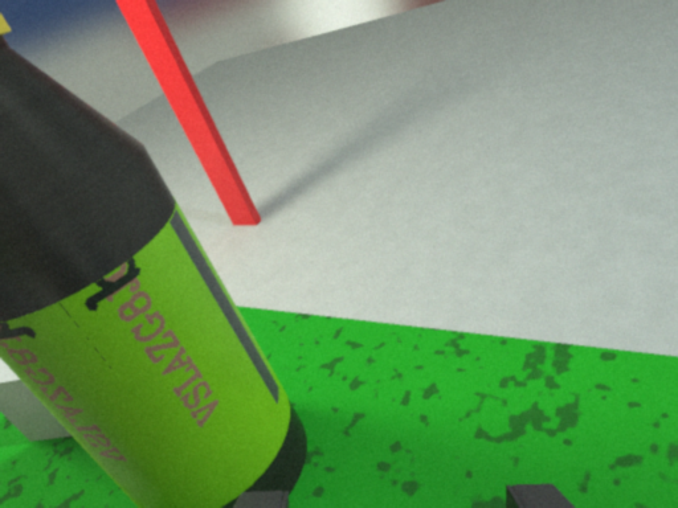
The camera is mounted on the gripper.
how far away is the bottle near (127, 311) from the point at (351, 427)
=> 0.3 feet
In terms of distance to the camera, which is greater: the point at (216, 200) or the bottle near (127, 311)?
=> the point at (216, 200)
Which of these is closer to the viewer: the point at (351, 427) or the point at (188, 218)?
=> the point at (351, 427)
how far past the point at (619, 237) is the point at (493, 94), depth-wise
=> 3.4 feet
What distance is there between the point at (619, 237) and the point at (676, 23)?
=> 5.1 feet
